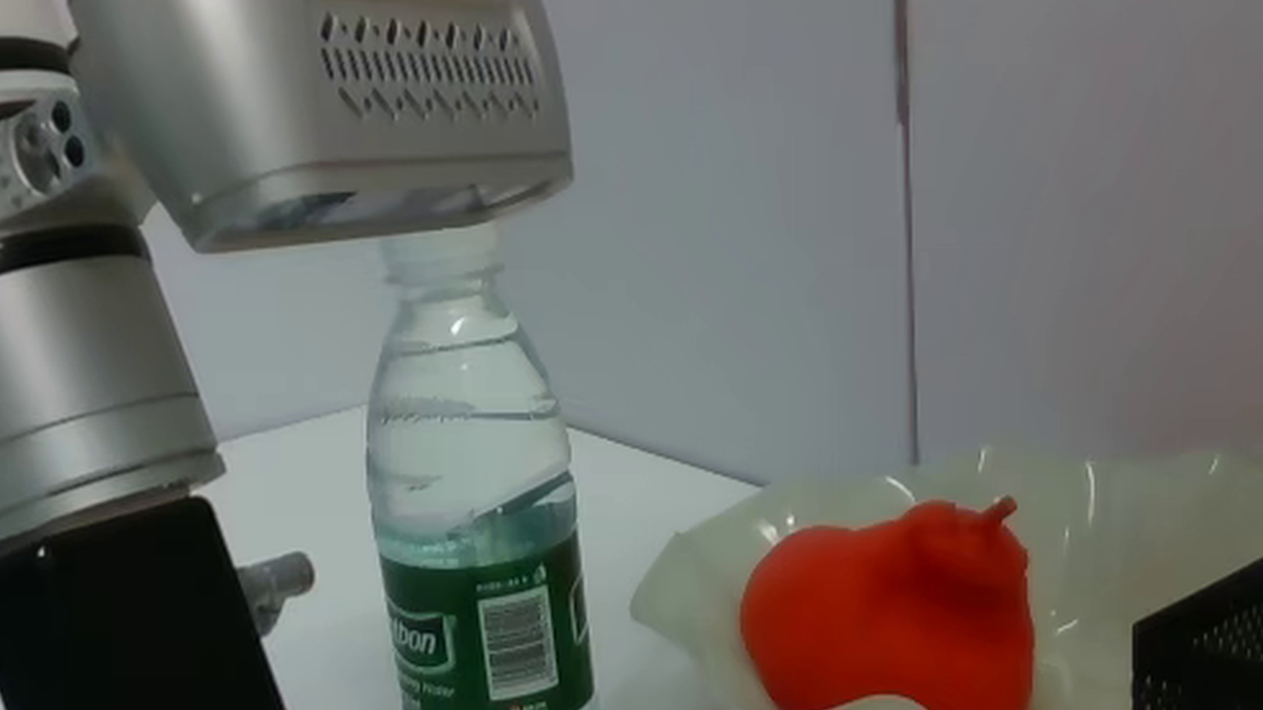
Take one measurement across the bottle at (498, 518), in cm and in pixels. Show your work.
Real span ~ 5.7 cm
Opposite edges: (377, 534), (575, 509)
Apparent span = sqrt((575 - 377)**2 + (534 - 509)**2) = 200 px
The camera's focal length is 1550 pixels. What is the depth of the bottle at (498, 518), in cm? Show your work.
Distance = focal length * real span / apparent span = 1550 * 5.7 / 200 = 44.2 cm
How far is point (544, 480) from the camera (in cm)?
43.6
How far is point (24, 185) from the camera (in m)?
0.257
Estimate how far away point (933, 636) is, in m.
0.447
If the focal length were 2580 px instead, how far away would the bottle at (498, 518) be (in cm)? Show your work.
Distance = focal length * real span / apparent span = 2580 * 5.7 / 200 = 73.5 cm
